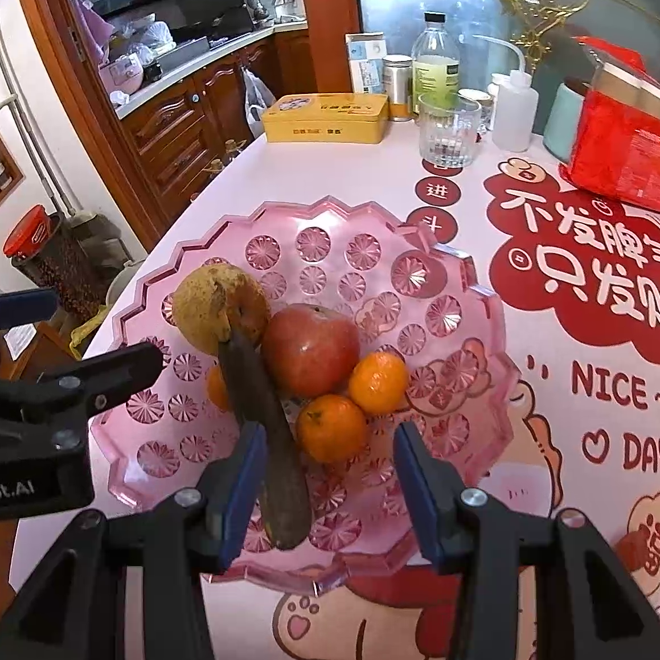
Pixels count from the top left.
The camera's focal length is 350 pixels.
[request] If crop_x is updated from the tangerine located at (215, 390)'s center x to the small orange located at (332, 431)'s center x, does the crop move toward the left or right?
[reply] Right.
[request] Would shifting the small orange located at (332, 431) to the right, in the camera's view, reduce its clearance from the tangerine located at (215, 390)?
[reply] No.
